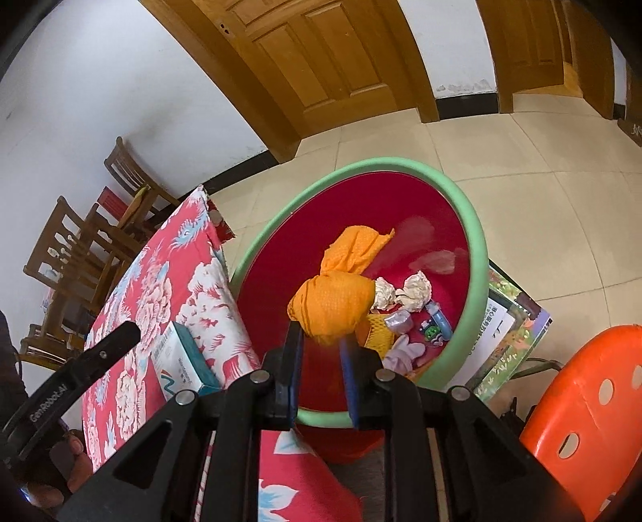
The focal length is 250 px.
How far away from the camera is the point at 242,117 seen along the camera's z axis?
3.904ft

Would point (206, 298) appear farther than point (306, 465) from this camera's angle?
Yes

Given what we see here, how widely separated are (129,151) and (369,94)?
1.804 meters

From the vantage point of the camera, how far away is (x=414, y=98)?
109.3cm

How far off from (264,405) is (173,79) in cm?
161.8

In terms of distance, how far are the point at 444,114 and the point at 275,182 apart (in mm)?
1023

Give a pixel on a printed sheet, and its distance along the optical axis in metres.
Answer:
[509, 337], 0.287 metres

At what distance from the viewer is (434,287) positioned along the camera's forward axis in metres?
0.363

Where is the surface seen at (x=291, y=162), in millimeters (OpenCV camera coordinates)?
(-168, -636, 1412)

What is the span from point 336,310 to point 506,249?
2.459 ft

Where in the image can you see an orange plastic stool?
(589,409)

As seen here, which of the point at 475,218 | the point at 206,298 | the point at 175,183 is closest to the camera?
the point at 475,218

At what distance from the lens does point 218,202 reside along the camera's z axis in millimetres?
1644

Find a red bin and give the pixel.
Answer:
[474, 224]

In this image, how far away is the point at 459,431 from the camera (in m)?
0.047

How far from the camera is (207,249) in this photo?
0.268m

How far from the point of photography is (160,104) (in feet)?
3.476

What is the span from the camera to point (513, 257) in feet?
1.885

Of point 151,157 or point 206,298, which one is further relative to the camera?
point 151,157

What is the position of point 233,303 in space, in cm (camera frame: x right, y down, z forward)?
(-7.7, 3.3, 21.2)
